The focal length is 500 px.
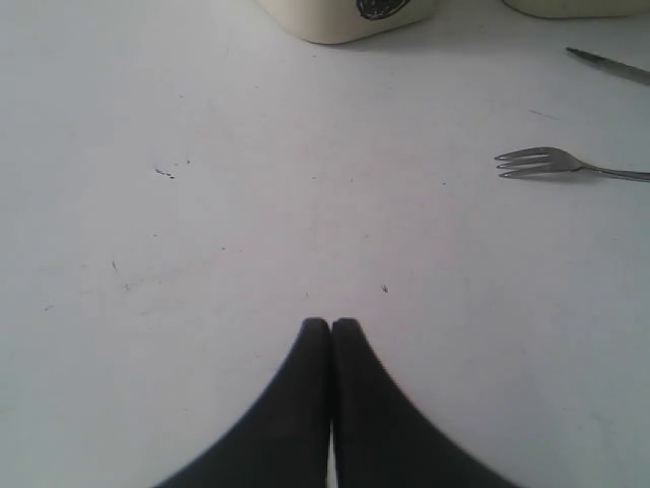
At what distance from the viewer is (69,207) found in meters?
0.25

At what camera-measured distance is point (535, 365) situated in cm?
21.2

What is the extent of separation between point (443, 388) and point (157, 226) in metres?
0.15

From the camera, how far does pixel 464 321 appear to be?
0.22 metres

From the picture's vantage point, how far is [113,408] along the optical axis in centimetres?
18.7

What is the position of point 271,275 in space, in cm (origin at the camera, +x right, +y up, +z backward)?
(-2.4, -2.5, -23.2)

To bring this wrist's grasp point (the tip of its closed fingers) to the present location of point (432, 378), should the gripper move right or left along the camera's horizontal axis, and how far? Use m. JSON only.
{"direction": "right", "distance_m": 0.043}

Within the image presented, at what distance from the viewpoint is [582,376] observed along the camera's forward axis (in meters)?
0.21

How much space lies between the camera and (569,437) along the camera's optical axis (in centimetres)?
19.3

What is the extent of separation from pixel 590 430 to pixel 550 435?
0.054 feet

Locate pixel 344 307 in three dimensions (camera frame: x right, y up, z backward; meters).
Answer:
(0.010, -0.038, -0.223)

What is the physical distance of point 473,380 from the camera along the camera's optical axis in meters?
0.20

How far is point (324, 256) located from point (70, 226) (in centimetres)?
12.3

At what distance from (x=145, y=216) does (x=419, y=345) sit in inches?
5.73

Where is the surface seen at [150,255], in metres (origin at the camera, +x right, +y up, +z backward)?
(-0.081, -0.016, -0.235)

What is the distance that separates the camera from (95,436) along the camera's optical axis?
0.18 metres

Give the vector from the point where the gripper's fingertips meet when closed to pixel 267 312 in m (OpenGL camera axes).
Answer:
(-0.026, -0.008, -0.098)

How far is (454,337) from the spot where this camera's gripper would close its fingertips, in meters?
0.11

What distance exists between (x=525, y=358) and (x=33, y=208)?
0.787 feet

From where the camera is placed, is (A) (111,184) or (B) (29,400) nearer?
(B) (29,400)

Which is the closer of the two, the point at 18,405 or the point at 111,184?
the point at 18,405

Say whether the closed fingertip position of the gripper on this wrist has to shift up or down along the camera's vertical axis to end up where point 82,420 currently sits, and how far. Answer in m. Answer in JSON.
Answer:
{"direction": "down", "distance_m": 0.040}

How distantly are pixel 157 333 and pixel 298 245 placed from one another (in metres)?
0.07

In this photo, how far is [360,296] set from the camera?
22.7 centimetres
